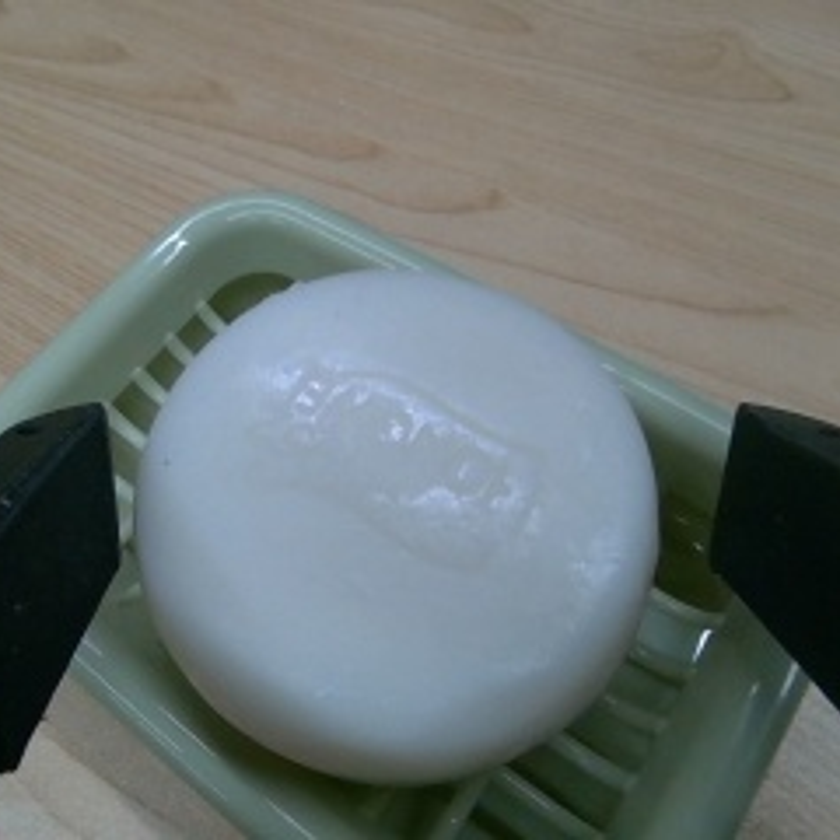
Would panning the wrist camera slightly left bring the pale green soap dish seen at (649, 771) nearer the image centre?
No.
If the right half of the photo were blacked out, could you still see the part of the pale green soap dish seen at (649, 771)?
No.
